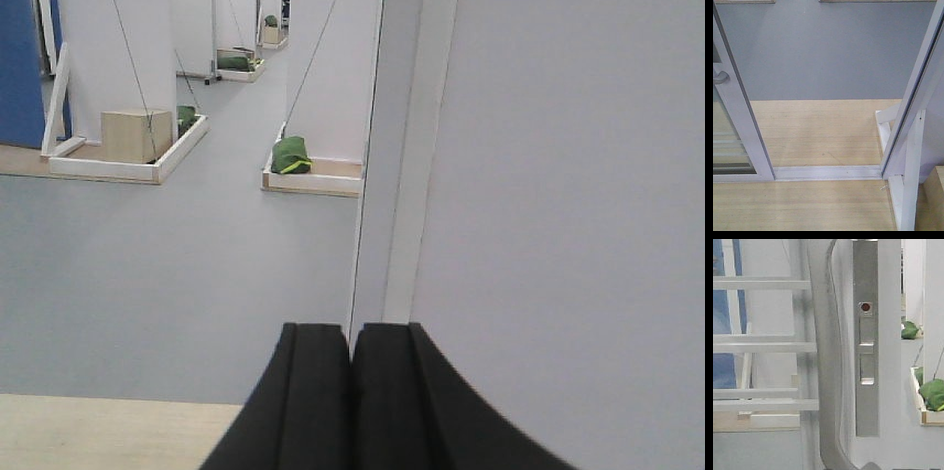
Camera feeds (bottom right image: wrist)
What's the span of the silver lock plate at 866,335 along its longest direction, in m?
about 0.209 m

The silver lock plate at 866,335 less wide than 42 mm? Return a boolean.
true

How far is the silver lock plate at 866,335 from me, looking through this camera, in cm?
about 48.4 cm

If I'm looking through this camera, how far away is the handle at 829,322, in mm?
about 463 mm

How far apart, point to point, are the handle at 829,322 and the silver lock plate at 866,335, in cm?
about 4.3 cm

